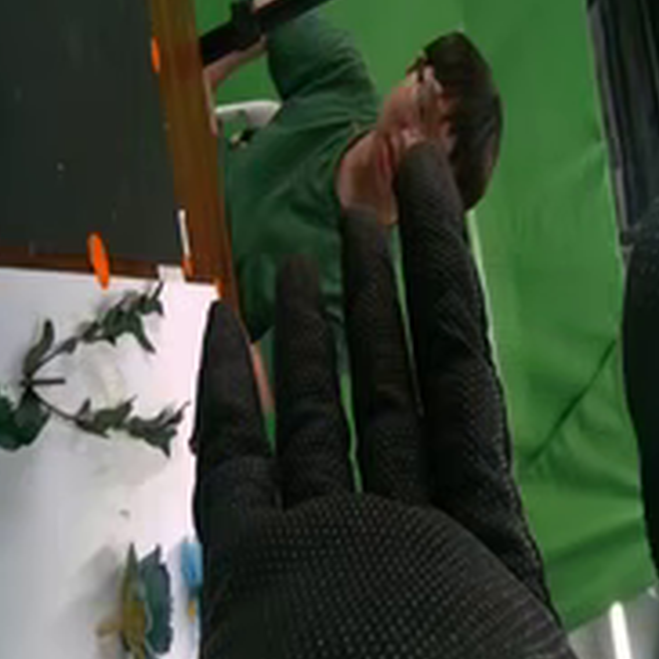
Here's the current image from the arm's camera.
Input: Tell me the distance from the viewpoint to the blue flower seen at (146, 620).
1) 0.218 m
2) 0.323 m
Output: 1)
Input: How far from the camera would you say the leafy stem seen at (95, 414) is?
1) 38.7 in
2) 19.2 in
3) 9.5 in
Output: 3)
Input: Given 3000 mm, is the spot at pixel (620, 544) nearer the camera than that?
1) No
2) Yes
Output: 2)
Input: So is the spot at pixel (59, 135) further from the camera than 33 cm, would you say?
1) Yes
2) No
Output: 2)
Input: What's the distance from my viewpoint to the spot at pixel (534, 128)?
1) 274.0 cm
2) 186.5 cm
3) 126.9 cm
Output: 3)
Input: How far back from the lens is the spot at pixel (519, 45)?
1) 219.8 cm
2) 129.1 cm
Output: 2)
